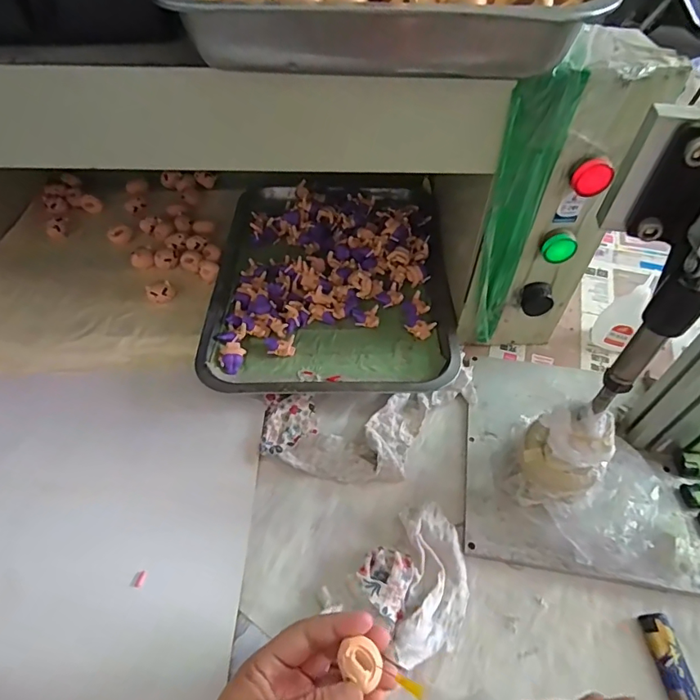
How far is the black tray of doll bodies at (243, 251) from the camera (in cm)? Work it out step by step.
Opposite edges: (194, 357), (460, 357)
Actual size ~ 30.9 cm
Size in pixels = 460 - 194 = 266 px
Focal length ~ 470 px
Distance = focal length * actual size / size in pixels = 470 * 30.9 / 266 = 54.6 cm
